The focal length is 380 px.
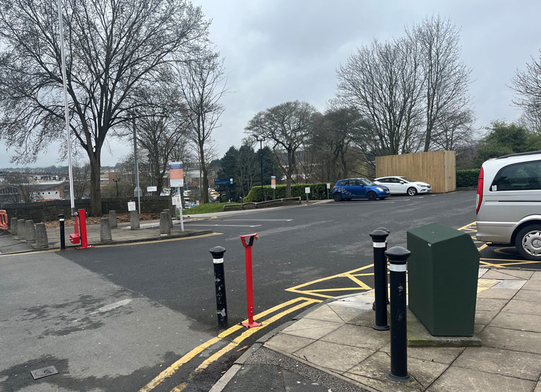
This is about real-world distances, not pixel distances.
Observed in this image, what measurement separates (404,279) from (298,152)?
45173 millimetres

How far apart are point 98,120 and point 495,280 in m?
23.3

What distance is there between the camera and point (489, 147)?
36.1 metres

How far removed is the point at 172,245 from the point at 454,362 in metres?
9.94

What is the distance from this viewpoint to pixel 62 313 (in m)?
5.78

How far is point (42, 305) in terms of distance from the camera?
6.20 meters

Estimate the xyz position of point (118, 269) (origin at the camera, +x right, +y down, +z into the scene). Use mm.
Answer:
(-3544, 1713, 8805)

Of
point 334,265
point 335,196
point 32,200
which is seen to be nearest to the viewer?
point 334,265

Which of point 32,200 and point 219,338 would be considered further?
point 32,200

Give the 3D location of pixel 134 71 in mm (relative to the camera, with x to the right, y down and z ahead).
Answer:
(-8184, -7494, 22656)

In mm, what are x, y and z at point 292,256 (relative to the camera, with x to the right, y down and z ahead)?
(542, 1493, 9305)

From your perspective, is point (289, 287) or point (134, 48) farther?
point (134, 48)

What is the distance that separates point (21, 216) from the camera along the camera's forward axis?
21.5 meters

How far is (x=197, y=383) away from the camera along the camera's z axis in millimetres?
3580

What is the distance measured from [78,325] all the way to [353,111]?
33086 millimetres

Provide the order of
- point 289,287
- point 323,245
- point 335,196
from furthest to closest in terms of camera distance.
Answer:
1. point 335,196
2. point 323,245
3. point 289,287

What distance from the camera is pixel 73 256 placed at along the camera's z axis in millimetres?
11070

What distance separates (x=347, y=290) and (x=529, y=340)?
2851mm

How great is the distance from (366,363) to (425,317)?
35.8 inches

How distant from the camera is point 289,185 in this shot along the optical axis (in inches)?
1399

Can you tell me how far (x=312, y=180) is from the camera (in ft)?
175

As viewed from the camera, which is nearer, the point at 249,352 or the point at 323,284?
the point at 249,352

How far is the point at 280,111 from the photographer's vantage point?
34.7 m
